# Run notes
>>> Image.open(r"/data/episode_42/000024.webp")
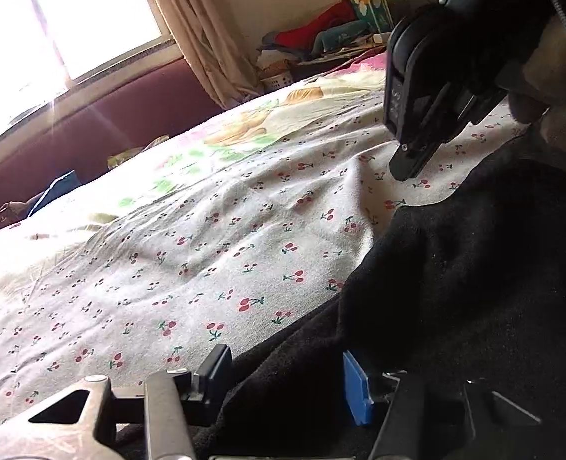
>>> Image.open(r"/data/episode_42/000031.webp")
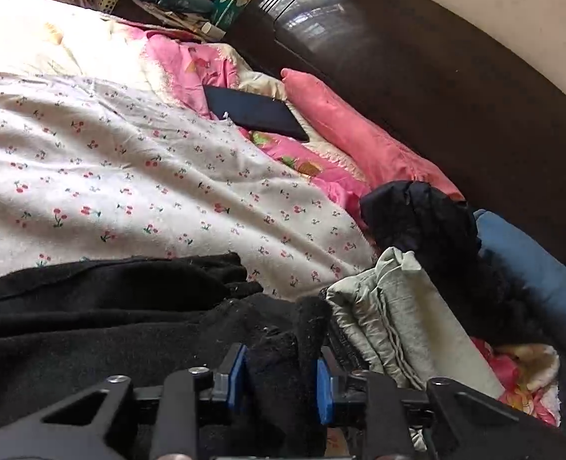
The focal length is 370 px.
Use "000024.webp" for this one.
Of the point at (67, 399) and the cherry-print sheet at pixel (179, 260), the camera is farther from the cherry-print sheet at pixel (179, 260).
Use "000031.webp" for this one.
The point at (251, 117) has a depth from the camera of 74 centimeters.
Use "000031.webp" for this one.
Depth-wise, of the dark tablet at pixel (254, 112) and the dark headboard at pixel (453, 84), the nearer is the dark tablet.
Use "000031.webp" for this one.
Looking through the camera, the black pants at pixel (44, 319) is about 15 centimeters away.
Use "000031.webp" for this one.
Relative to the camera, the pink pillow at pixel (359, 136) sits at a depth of 65 centimeters.
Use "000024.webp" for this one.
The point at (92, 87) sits 177 centimeters from the camera.
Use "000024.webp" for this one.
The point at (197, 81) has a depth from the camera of 185 centimeters.
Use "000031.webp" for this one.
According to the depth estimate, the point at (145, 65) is 63 centimeters from the camera.
